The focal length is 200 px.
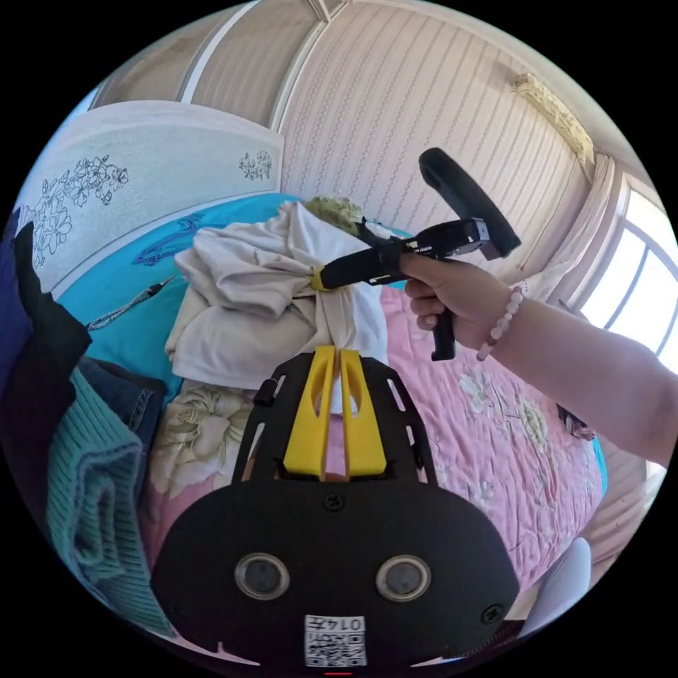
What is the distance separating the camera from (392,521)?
1.58 inches

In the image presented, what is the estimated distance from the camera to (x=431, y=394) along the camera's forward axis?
34.0cm

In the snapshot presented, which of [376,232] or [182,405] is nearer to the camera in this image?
[182,405]

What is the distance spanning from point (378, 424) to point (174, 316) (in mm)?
414

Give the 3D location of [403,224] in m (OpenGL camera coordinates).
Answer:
(0.542, 1.038, -1.473)

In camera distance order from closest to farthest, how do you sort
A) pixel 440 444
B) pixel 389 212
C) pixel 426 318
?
1. pixel 426 318
2. pixel 440 444
3. pixel 389 212

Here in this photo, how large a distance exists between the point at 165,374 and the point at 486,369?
2.364 feet

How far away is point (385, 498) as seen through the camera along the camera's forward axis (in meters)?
0.046

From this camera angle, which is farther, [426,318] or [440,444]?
[440,444]

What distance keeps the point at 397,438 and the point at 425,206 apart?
1866 millimetres

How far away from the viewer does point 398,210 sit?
4.548 feet

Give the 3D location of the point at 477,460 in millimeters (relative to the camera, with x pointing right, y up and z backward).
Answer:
(246, -205, -270)

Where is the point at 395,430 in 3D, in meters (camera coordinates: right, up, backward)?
(0.022, -0.033, -0.072)

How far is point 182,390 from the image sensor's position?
22.9cm

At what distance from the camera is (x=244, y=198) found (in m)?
0.882

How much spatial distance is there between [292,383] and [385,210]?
178.6cm

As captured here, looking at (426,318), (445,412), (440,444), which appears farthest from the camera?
(445,412)

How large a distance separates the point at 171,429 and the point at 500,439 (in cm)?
59.0

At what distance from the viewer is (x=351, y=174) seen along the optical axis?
1.218m

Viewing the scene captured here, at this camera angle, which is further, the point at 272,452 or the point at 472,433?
the point at 472,433

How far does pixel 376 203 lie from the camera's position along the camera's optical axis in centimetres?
136.9

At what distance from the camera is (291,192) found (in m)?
1.332
